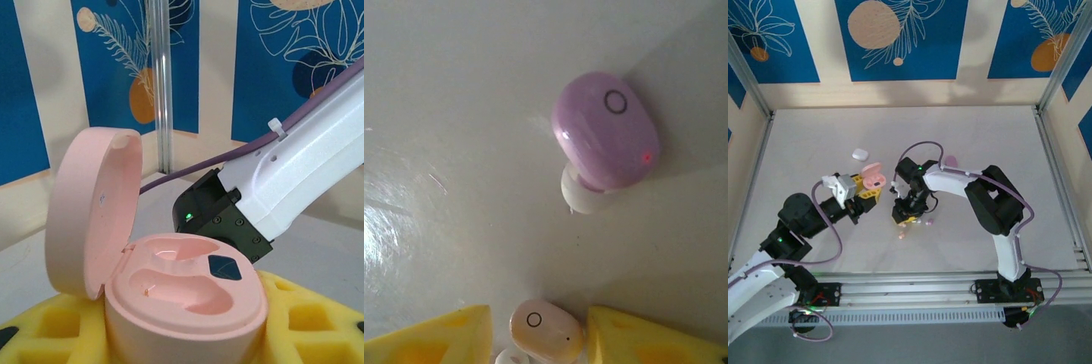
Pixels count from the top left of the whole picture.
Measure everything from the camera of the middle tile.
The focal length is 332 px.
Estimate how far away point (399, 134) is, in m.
0.101
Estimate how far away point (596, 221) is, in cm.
7.7
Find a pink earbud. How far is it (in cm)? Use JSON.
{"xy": [547, 331], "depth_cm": 9.1}
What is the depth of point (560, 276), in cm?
9.1
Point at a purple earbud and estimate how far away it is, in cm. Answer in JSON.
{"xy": [605, 142], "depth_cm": 5.6}
